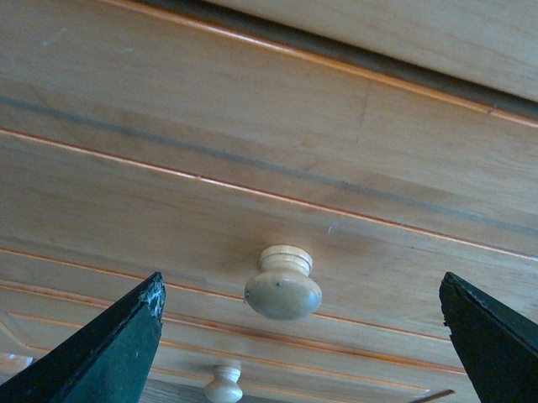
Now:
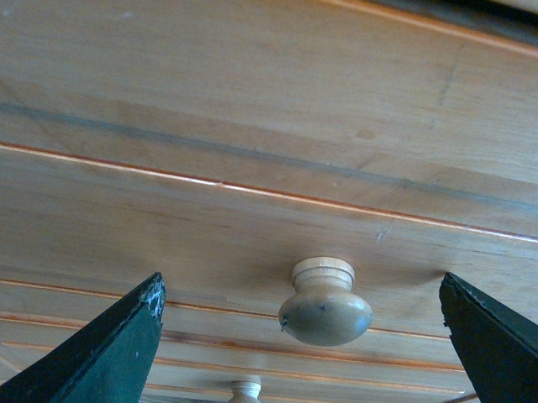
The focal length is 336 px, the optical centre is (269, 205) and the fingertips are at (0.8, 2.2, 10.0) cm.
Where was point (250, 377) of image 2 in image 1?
[231, 362]
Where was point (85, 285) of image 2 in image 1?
[86, 261]
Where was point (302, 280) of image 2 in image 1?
[266, 263]
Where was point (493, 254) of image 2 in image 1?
[426, 251]
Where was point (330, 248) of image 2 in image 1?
[291, 238]
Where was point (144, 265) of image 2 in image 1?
[137, 245]
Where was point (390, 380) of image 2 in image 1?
[358, 373]
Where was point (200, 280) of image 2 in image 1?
[184, 261]
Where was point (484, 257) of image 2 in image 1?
[420, 253]
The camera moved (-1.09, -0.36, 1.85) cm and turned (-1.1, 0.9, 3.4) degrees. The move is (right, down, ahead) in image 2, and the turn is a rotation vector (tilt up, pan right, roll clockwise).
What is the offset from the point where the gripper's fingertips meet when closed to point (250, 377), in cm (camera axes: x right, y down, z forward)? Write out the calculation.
Match in image 1: (231, 362)
Lens distortion: small
Corrected for the turn = (231, 362) rotated by (1.1, -0.9, -3.4) degrees = (235, 357)
Disparity in y = 357 - 377 = -20 px
Pixels from centre = 357 - 205 = 152 px
Depth = (focal length * move down - pixels from centre * move ahead) / disparity = (336 * (-0.36) - 152 * 1.85) / (-20) = (-120.96 - 281.2) / (-20) = -402.16 / (-20) = 20.1 cm
Right of the camera = (x - centre x) * depth / focal length = (250 - 269) * 20.1 / 336 = -1.1 cm
Down from the camera = (y - centre y) * depth / focal length = (377 - 205) * 20.1 / 336 = 10.3 cm
From the fingertips = (right, down, depth) - fingertips = (-1.1, 10.3, 20.1) - (0.8, 2.2, 10.0) = (-1.9, 8.1, 10.1) cm
If I closed now, would that point be between the fingertips? no
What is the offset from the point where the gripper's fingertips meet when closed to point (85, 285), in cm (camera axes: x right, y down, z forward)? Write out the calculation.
Match in image 1: (86, 261)
Lens distortion: small
Corrected for the turn = (86, 261) rotated by (1.1, -0.9, -3.4) degrees = (83, 266)
Disparity in y = 266 - 285 = -19 px
Pixels from centre = 266 - 205 = 61 px
Depth = (focal length * move down - pixels from centre * move ahead) / disparity = (336 * (-0.36) - 61 * 1.85) / (-19) = (-120.96 - 112.85) / (-19) = -233.81 / (-19) = 12.3 cm
Right of the camera = (x - centre x) * depth / focal length = (85 - 269) * 12.3 / 336 = -6.7 cm
Down from the camera = (y - centre y) * depth / focal length = (285 - 205) * 12.3 / 336 = 2.9 cm
From the fingertips = (right, down, depth) - fingertips = (-6.7, 2.9, 12.3) - (0.8, 2.2, 10.0) = (-7.5, 0.7, 2.3) cm
If I closed now, would that point be between the fingertips? no
